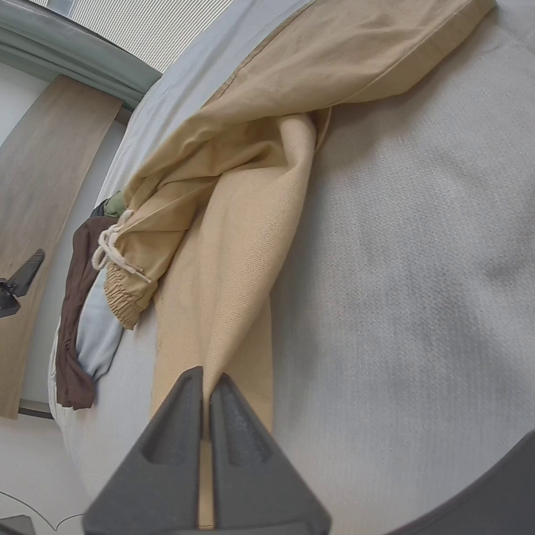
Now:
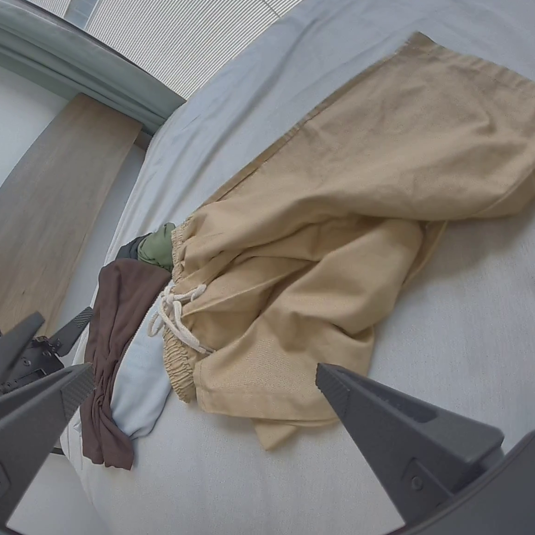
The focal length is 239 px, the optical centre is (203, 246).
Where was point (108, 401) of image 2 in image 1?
[74, 345]
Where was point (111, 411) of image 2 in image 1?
[77, 353]
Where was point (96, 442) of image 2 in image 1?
[64, 385]
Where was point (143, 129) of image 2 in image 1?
[123, 105]
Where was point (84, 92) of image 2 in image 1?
[64, 73]
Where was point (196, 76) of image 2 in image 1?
[176, 50]
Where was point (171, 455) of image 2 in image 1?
[121, 385]
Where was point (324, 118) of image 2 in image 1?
[254, 62]
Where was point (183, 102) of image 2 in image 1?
[160, 76]
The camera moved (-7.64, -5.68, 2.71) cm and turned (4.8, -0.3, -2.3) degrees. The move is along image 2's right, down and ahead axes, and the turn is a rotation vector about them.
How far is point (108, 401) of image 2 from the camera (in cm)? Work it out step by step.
Same point in image 1: (74, 345)
Lens distortion: too large to triangulate
Depth by eye ≈ 32.2 cm
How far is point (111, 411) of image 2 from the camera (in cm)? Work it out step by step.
Same point in image 1: (77, 353)
Lens distortion: too large to triangulate
Depth by eye ≈ 32.0 cm
